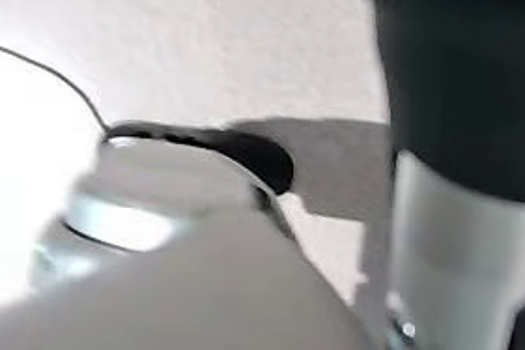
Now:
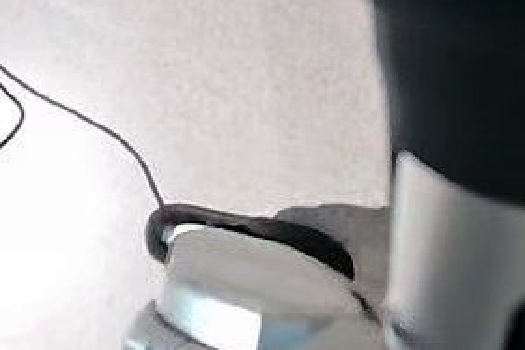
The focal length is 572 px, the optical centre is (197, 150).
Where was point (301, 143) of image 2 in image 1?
[239, 54]
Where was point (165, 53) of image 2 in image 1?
out of view
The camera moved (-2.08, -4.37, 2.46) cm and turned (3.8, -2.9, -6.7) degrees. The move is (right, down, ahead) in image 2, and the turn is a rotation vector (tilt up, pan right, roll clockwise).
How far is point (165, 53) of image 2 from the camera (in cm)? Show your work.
Same point in image 1: out of view, so can't triangulate
Depth by eye ≈ 56.6 cm
